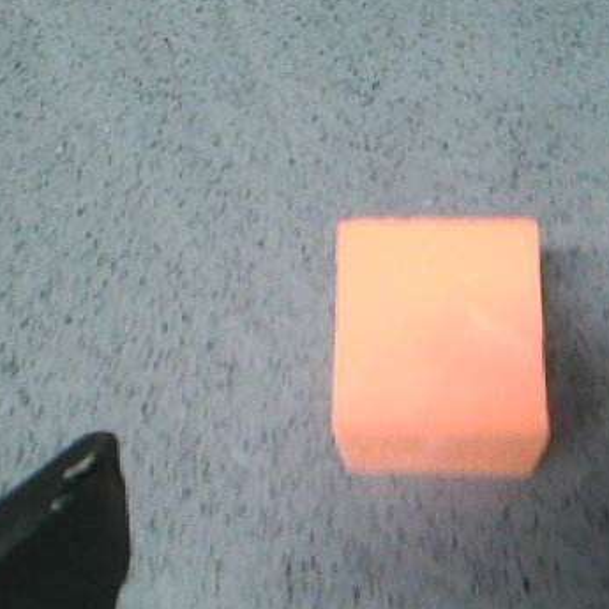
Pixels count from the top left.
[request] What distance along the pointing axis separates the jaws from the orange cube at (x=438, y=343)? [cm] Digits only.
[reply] 11.8
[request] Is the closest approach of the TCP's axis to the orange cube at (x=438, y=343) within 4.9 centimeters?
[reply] Yes.
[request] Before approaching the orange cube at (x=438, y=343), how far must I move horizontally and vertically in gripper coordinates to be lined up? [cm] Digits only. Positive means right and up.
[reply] 0.6, -3.7
